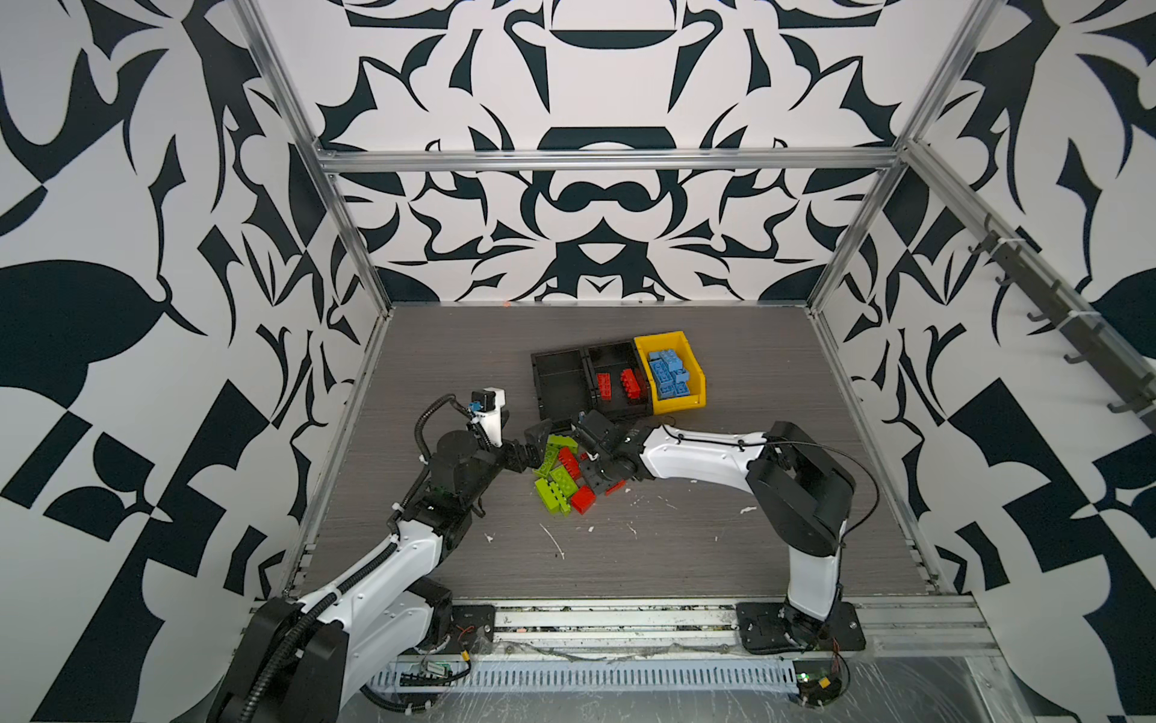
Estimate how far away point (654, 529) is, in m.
0.867
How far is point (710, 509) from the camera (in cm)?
89.0
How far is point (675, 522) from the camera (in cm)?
88.1
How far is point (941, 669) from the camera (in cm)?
72.4
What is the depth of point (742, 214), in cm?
108.1
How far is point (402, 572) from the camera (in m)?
0.539
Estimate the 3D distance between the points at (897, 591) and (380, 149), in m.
1.299
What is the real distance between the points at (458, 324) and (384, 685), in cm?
81.2
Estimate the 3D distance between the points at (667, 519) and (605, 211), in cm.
68.8
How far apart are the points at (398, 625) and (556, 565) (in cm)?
32.0
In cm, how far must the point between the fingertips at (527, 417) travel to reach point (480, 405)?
13.9
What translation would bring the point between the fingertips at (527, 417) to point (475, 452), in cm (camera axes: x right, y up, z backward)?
-5.1, -2.2, 19.3
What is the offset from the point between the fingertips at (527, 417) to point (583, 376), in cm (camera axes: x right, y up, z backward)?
10.4, 6.5, -16.9
